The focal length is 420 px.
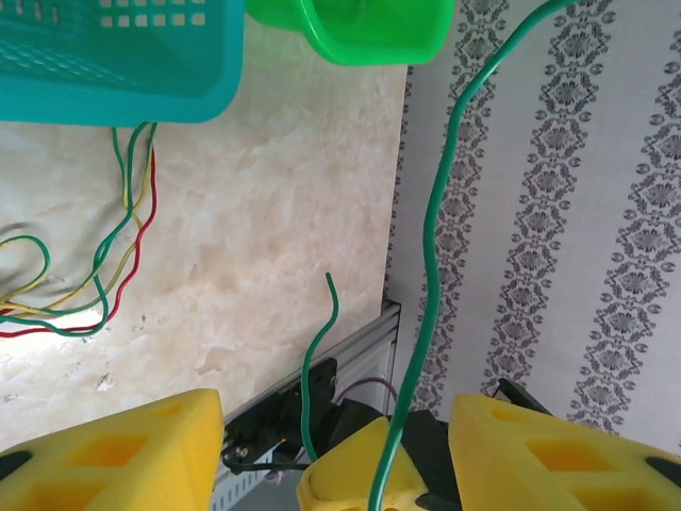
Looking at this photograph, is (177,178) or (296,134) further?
(296,134)

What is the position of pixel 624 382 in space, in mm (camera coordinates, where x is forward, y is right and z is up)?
(596, 419, -178)

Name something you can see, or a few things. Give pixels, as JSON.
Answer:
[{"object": "green cable", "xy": [432, 266]}]

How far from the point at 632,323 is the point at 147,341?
614 mm

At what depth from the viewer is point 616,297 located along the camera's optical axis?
57.9 centimetres

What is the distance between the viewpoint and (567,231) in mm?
597

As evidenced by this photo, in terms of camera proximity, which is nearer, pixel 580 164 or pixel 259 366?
pixel 259 366

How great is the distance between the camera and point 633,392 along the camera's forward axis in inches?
23.31

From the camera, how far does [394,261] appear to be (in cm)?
76.6

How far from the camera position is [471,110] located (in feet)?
2.096

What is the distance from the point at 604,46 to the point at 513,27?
0.397 ft

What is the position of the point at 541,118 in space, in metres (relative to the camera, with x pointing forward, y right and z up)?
(0.589, 0.294, 0.199)

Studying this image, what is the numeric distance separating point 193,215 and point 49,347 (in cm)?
14.2

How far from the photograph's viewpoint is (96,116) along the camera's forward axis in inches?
7.03

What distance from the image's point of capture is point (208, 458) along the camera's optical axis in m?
0.084

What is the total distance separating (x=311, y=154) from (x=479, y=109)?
31.7cm

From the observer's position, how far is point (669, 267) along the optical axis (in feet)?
1.766

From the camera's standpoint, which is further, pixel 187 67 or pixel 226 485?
pixel 226 485
